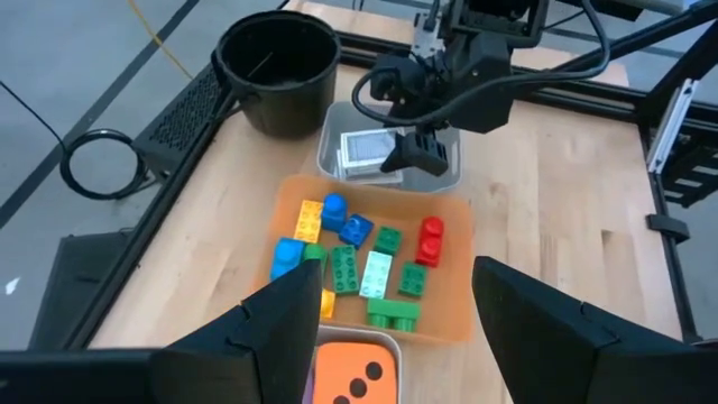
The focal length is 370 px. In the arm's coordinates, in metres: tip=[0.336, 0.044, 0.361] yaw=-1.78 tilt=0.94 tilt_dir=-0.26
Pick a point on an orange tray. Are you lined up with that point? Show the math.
Orange tray: pixel (450, 303)
Spot straight below the gripper: (353, 392)
Gap right in the picture ≈ 0.130 m
Gap up in the picture ≈ 0.116 m
Picture right, in the arm's axes = (cos(yaw), sin(yaw)) = (cos(-1.78), sin(-1.78)) = (-0.208, -0.978)
Picture up, in the arm's axes = (-sin(yaw), cos(yaw)) = (0.978, -0.208)
Move = gap right × picture right + gap up × picture up = 0.130 × (-0.208, -0.978) + 0.116 × (0.978, -0.208) = (0.086, -0.151) m
Goal = tip + move = (0.336, 0.044) + (0.086, -0.151) = (0.422, -0.107) m
Length of the move = √(0.086² + (-0.151)²) = 0.174 m
Lined up (within 0.02 m)? 0.174 ≥ 0.02, so no
